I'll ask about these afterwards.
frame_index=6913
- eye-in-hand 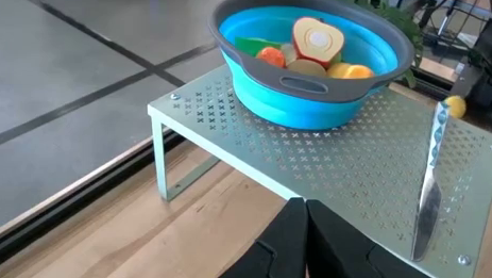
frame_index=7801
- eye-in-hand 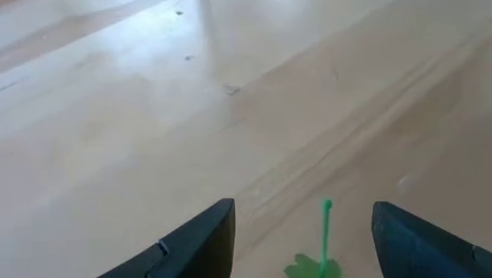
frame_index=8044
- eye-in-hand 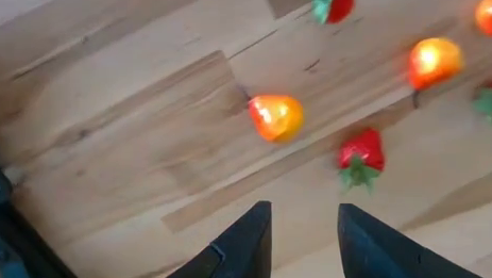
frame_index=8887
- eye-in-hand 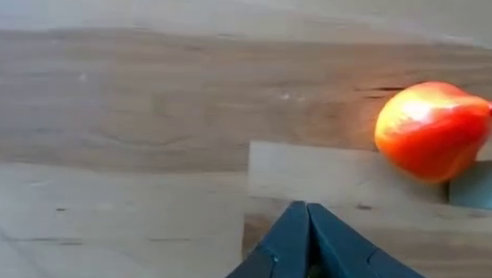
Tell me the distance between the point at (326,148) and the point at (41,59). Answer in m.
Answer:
around 0.087 meters
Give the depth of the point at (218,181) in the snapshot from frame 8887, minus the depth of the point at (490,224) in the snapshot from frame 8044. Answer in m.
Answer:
-0.176 meters
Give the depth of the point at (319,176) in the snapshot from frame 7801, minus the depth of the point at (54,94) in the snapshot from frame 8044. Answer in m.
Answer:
-0.075 meters
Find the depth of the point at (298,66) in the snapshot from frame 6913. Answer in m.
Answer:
around 0.340 meters
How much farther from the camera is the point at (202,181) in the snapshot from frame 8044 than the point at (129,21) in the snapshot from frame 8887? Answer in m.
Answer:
0.145 meters
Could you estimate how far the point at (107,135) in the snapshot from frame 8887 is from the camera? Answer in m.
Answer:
around 0.101 meters
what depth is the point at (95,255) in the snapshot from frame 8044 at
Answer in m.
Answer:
around 0.262 meters
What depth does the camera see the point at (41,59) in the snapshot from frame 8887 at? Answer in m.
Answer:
around 0.101 meters
